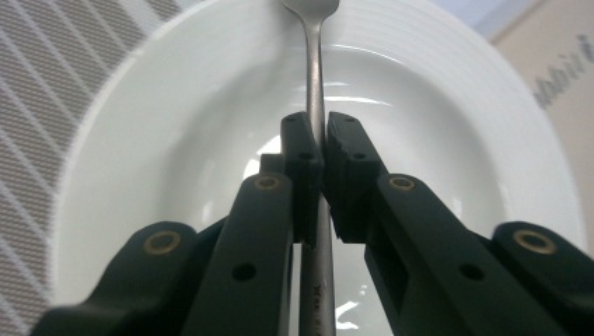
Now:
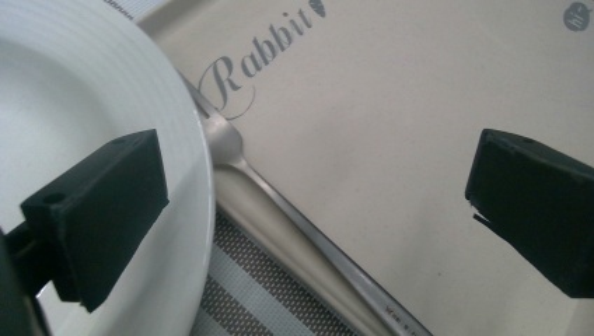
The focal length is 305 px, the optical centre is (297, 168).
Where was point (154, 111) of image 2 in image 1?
[530, 154]
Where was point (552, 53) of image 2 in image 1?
out of view
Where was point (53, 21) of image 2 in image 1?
[452, 60]
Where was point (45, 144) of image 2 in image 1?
[403, 157]
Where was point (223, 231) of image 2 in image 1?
hidden
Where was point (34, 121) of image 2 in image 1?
[395, 135]
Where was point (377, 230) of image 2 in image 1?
out of view
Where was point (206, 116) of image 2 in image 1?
hidden
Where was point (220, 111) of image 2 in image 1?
hidden
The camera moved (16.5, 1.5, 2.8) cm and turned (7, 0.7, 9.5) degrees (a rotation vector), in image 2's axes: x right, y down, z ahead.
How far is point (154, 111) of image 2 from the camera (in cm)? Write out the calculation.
Match in image 1: (530, 154)
Lens distortion: small
Corrected for the turn = (530, 154) rotated by (-7, -0.7, -9.5) degrees = (521, 154)
Parallax in x = 521 - 154 = 367 px
Pixels from centre = 521 - 297 = 224 px
Depth = (focal length · move right - pixels from centre · move ahead) / parallax = (305 · 16.5 - 224 · 2.8) / 367 = (5032.5 - 627.2) / 367 = 4405.3 / 367 = 12.0 cm
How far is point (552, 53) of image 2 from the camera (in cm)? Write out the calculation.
Match in image 1: out of view, so can't triangulate
Depth by eye ≈ 20.3 cm
